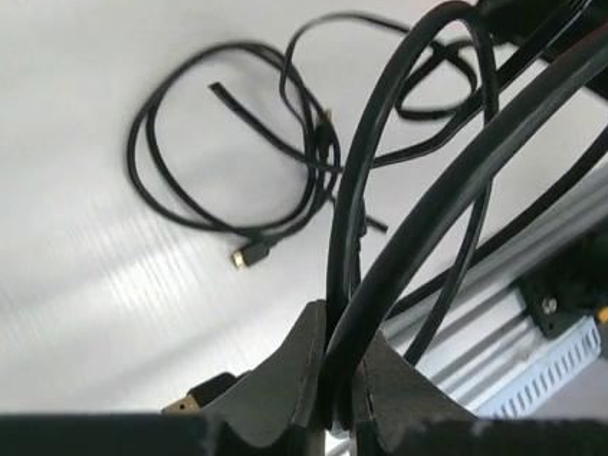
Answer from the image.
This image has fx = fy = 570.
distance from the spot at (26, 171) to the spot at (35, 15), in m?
0.103 metres
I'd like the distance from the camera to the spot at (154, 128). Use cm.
40.2 centimetres
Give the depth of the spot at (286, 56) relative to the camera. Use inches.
17.5 inches
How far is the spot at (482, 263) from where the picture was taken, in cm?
50.6 centimetres
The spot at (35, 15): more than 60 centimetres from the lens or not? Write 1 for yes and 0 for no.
0
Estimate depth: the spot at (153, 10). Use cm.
41.1 centimetres
